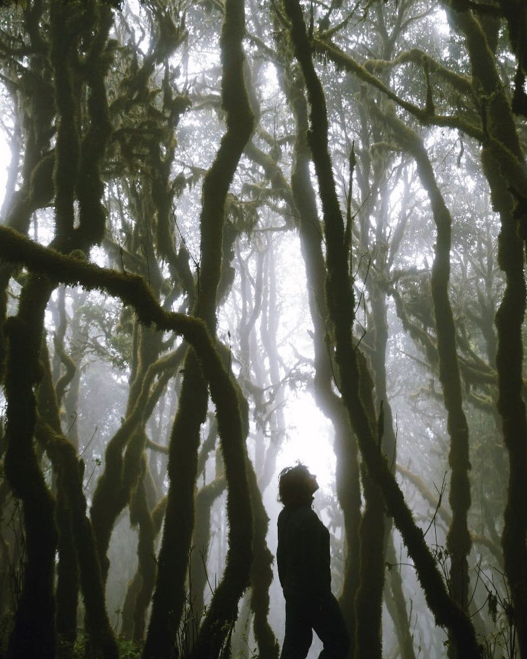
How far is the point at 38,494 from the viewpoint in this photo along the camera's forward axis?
5.55 meters

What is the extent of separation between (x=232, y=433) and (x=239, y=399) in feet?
9.88

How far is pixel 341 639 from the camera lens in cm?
439

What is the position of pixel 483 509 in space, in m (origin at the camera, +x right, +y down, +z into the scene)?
(8.03, 6.54, 21.40)

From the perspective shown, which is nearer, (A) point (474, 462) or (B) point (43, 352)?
(B) point (43, 352)

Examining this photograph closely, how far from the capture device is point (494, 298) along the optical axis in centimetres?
2110

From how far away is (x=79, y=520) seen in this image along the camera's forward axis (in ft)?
22.3

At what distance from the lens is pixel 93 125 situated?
8715 mm

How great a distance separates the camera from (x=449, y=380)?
987cm

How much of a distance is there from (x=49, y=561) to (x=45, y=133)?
23.5ft

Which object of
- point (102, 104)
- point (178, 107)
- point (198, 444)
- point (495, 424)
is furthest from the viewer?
point (495, 424)

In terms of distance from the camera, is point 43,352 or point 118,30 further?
point 118,30

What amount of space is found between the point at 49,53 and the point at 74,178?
7.57 ft

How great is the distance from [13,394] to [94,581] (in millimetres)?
2450

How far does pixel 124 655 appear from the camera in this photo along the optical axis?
8.98 meters

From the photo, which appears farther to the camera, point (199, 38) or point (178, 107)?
point (199, 38)

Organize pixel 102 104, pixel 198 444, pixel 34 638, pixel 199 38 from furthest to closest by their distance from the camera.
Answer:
1. pixel 199 38
2. pixel 102 104
3. pixel 198 444
4. pixel 34 638

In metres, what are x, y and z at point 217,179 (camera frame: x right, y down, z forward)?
(-0.62, -2.07, 7.96)

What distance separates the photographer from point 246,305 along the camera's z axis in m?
23.9

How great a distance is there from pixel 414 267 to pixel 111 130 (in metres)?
12.4

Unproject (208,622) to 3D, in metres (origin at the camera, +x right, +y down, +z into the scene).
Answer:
(-0.45, 2.43, 5.10)

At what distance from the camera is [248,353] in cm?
2197

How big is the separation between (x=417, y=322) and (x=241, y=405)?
13.5m
